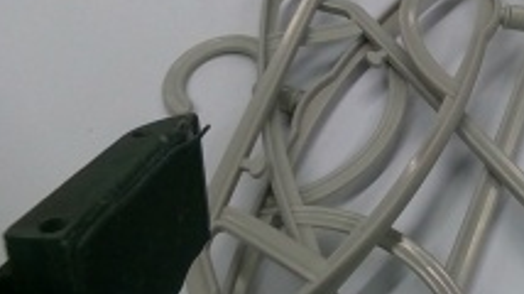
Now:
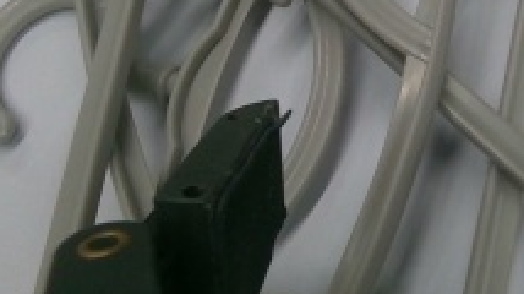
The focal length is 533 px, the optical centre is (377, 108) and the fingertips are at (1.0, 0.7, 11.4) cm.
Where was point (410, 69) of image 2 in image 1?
[445, 103]
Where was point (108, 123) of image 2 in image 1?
[266, 110]
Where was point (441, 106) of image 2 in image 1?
[460, 130]
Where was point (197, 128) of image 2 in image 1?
[309, 125]
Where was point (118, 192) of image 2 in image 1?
[265, 148]
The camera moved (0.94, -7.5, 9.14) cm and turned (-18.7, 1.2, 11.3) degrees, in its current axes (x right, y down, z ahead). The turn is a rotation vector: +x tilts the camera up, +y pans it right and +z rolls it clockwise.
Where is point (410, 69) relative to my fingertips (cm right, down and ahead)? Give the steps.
Match in image 1: (445, 103)
Lens distortion: small
Without the rotation = (445, 103) rotated by (18.7, -1.2, -11.3) degrees = (417, -90)
Disparity in y = -90 - 69 = -159 px
Pixels from centre = -90 - 108 = -198 px
Depth = (focal length * move down - pixels from centre * move ahead) / disparity = (533 * (-7.5) - (-198) * 9.14) / (-159) = (-3997.5 - (-1809.72)) / (-159) = -2187.78 / (-159) = 13.8 cm
Right of the camera = (x - centre x) * depth / focal length = (410 - 377) * 13.8 / 533 = 0.9 cm
Down from the camera = (y - centre y) * depth / focal length = (69 - 108) * 13.8 / 533 = -1.0 cm
Offset = (right, down, depth) - fingertips = (0.9, -1.0, 13.8) - (1.0, 0.7, 11.4) = (-0.1, -1.7, 2.4) cm
If I closed now, would that point be between the fingertips? no
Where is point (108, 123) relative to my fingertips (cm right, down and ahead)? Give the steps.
Match in image 1: (266, 110)
Lens distortion: small
Without the rotation = (266, 110) rotated by (18.7, -1.2, -11.3) degrees = (234, -45)
Disparity in y = -45 - 123 = -168 px
Pixels from centre = -45 - 108 = -153 px
Depth = (focal length * move down - pixels from centre * move ahead) / disparity = (533 * (-7.5) - (-153) * 9.14) / (-168) = (-3997.5 - (-1398.42)) / (-168) = -2599.08 / (-168) = 15.5 cm
Right of the camera = (x - centre x) * depth / focal length = (108 - 377) * 15.5 / 533 = -7.8 cm
Down from the camera = (y - centre y) * depth / focal length = (123 - 108) * 15.5 / 533 = 0.4 cm
Offset = (right, down, depth) - fingertips = (-7.8, 0.4, 15.5) - (1.0, 0.7, 11.4) = (-8.8, -0.3, 4.1) cm
If I closed now, would that point be between the fingertips? no
